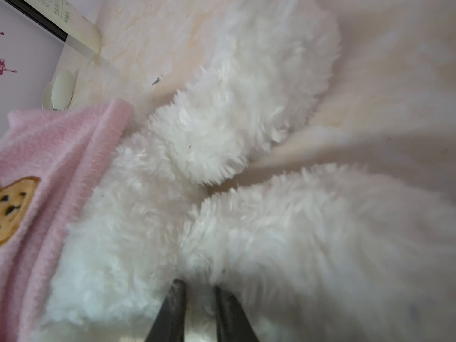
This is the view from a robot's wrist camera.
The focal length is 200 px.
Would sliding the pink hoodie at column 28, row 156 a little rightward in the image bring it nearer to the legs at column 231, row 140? Yes.
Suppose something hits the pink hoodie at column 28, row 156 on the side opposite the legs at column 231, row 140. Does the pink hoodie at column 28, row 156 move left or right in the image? Right.
